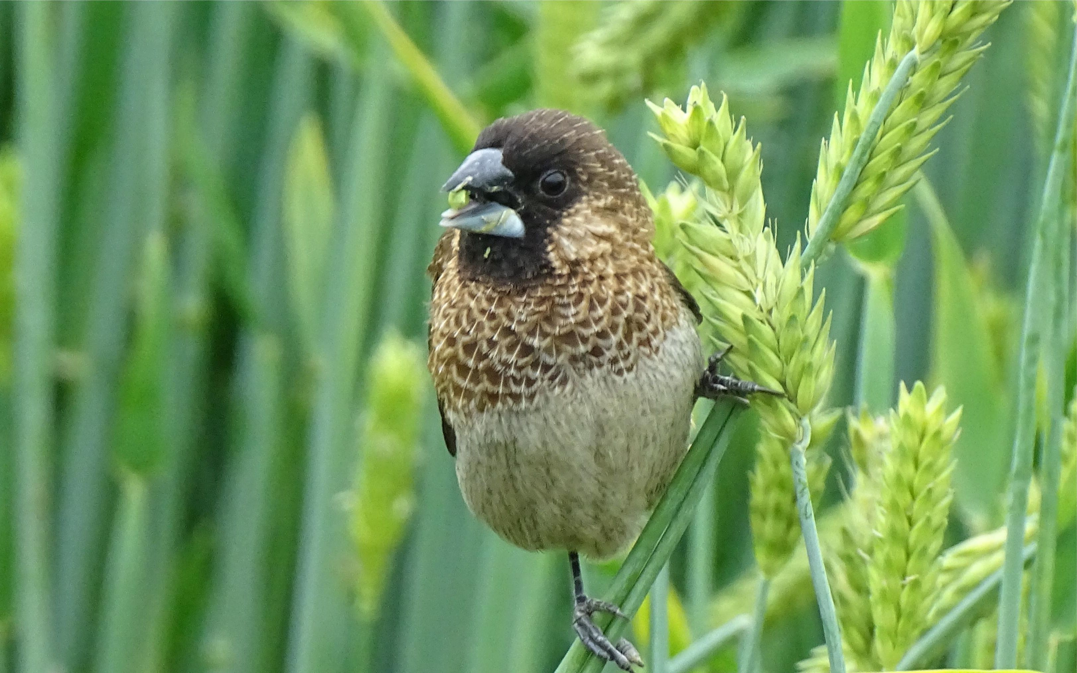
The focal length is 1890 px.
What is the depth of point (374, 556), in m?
0.370
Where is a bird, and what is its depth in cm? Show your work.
Position in the image: (561, 346)
Endpoints: (531, 113), (609, 660)
Span in pixels = sqrt((609 - 531)^2 + (660 - 113)^2) = 553 px
True span: about 9.2 cm
Depth = focal length * true span / span in pixels = 1890 * 9.2 / 553 = 31.4 cm
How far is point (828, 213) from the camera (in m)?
0.256
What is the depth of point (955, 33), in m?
0.255
